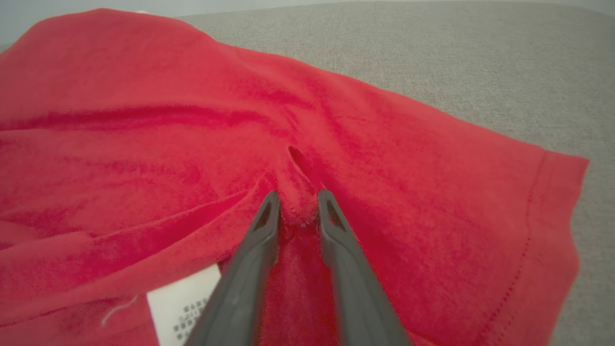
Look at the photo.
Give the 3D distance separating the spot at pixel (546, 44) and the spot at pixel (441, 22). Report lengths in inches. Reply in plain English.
The 3D distance between the spot at pixel (546, 44) and the spot at pixel (441, 22) comes to 3.4 inches.
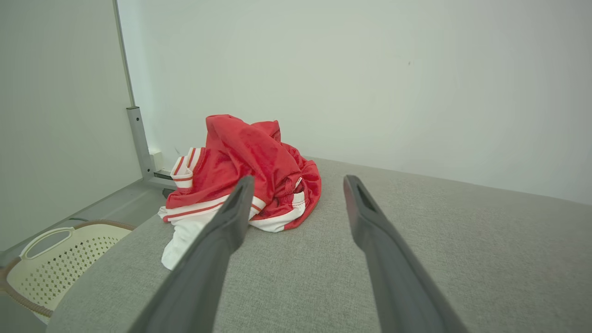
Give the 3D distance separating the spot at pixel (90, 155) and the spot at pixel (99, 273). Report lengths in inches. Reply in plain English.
The 3D distance between the spot at pixel (90, 155) and the spot at pixel (99, 273) comes to 26.5 inches.
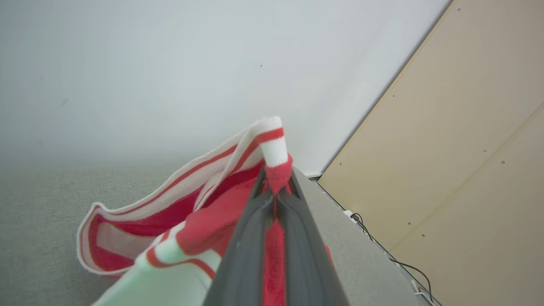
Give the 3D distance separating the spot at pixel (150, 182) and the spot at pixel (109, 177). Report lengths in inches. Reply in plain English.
The 3D distance between the spot at pixel (150, 182) and the spot at pixel (109, 177) comes to 2.0 inches.
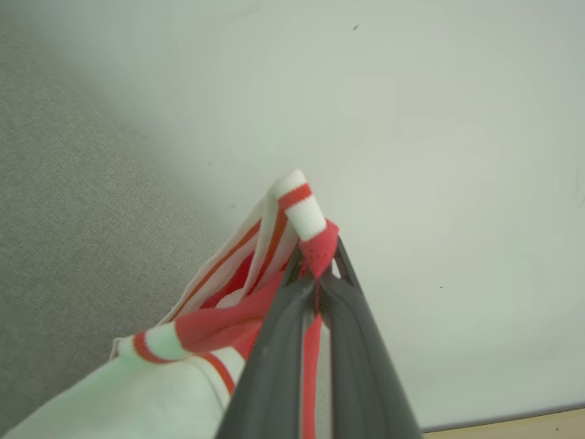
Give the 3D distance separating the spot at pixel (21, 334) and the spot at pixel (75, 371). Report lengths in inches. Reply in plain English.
The 3D distance between the spot at pixel (21, 334) and the spot at pixel (75, 371) comes to 1.5 inches.
